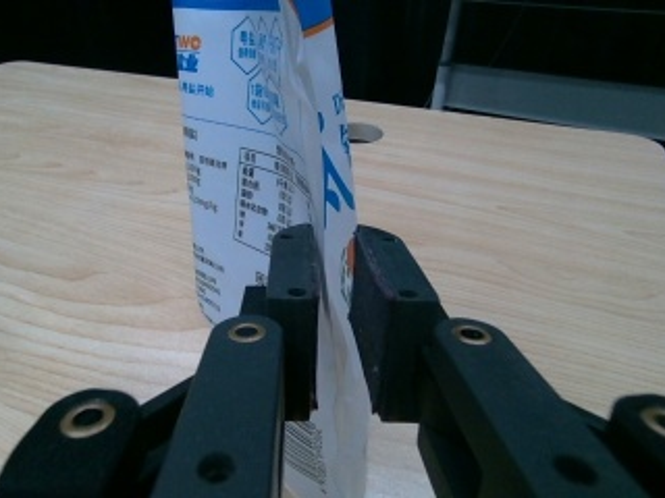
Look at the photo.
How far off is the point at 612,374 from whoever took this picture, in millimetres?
About 204 mm.

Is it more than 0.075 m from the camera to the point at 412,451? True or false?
True.

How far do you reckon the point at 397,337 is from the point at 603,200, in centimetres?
About 30.4 cm.

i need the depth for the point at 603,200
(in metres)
About 0.322 m.

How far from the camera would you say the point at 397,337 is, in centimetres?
About 7.8 cm.

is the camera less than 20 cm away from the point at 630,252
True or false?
False.

